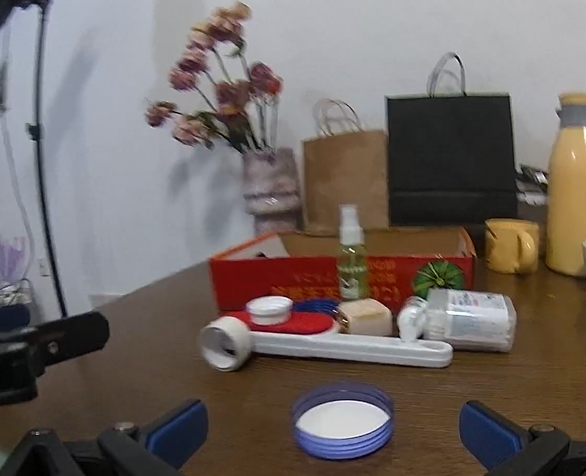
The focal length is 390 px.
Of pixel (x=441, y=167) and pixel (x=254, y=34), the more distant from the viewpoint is pixel (x=254, y=34).
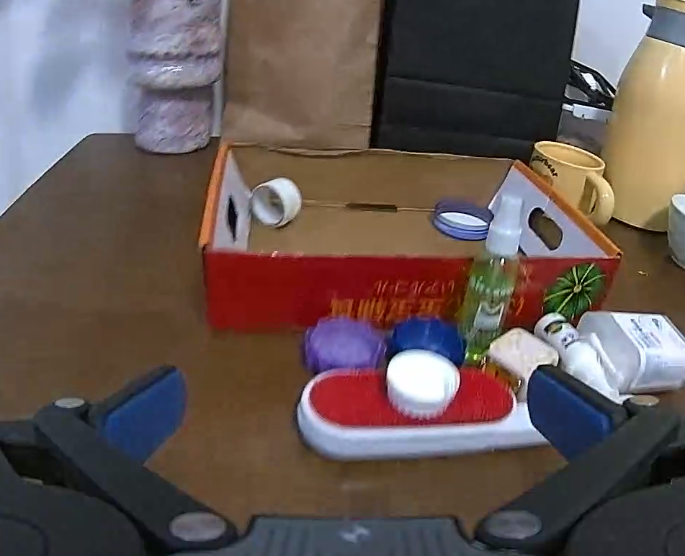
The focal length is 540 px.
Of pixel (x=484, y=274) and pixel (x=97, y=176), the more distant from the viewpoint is pixel (x=97, y=176).
